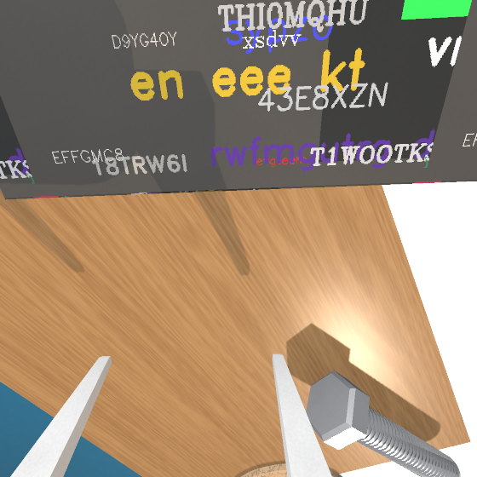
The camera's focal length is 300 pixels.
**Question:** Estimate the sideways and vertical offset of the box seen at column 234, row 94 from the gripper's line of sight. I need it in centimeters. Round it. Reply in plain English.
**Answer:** 2 centimeters to the right and 10 centimeters up in the gripper's own frame.

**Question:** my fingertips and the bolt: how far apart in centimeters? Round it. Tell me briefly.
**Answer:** 8 centimeters from the fingertips.

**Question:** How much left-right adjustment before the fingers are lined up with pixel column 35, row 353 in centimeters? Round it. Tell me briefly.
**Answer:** That's 9 centimeters to the left.

